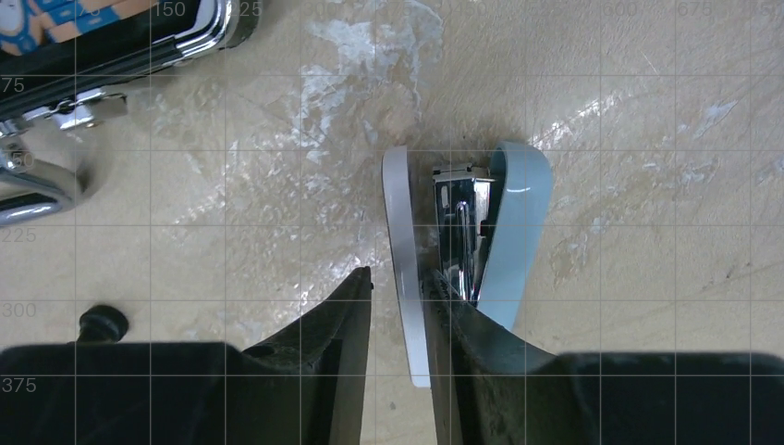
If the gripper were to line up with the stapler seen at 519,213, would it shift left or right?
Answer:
Right
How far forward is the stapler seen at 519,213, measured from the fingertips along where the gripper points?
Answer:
0.3 in
